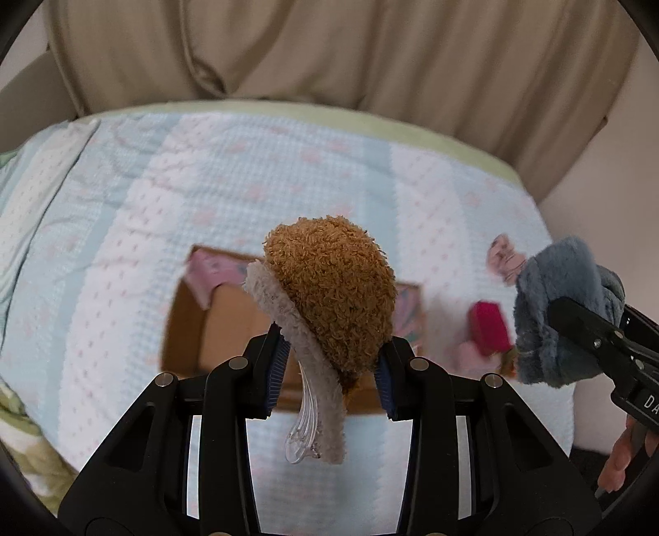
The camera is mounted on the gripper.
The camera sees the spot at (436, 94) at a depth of 22.9 inches.
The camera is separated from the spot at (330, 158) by 23.9 inches.
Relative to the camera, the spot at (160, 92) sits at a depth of 21.6 inches.
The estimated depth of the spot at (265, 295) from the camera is 3.8 inches.
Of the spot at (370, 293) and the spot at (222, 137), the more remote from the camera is the spot at (222, 137).
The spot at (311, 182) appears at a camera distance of 21.8 inches.
